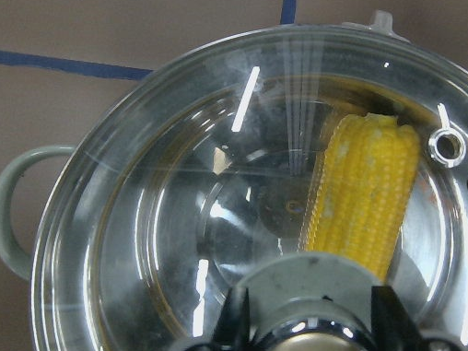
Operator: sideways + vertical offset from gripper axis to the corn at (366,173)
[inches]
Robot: right 1.3, up 1.7
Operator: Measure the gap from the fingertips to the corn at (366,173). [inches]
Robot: 3.4
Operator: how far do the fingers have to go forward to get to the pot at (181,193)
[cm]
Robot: 9.8
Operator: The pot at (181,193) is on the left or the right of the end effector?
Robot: left
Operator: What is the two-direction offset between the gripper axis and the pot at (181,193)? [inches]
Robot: left 2.8, up 1.0
